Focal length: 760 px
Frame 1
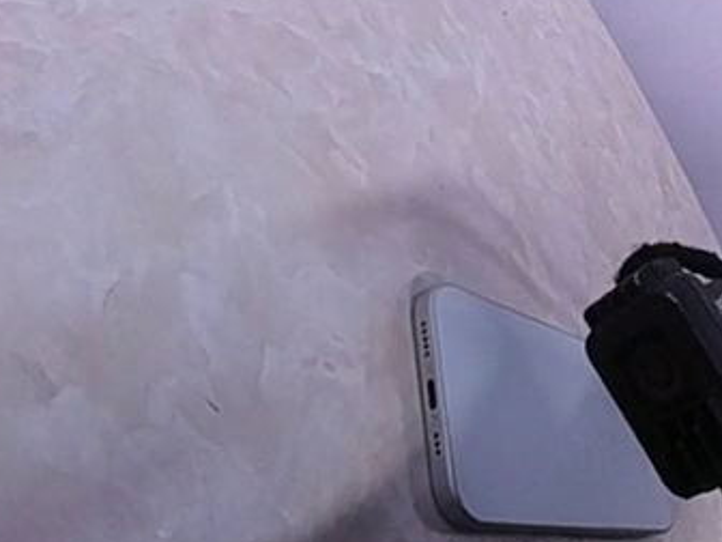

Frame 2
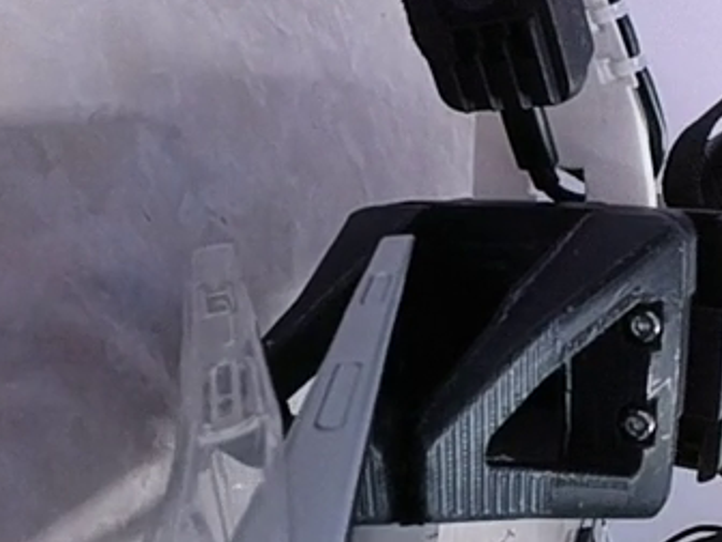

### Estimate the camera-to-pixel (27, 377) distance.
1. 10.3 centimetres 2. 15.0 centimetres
2.

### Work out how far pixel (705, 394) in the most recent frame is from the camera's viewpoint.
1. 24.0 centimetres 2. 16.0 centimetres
2.

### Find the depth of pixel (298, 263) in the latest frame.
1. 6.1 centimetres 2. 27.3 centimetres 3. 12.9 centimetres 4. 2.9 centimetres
2.

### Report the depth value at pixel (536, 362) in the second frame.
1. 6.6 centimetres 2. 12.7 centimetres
2.

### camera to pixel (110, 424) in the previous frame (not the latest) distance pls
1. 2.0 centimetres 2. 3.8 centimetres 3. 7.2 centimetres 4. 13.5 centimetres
4.

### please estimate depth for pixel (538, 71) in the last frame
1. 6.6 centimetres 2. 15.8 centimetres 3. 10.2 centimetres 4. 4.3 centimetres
2.

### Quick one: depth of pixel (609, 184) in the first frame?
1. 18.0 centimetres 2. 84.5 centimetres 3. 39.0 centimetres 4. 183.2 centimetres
3.

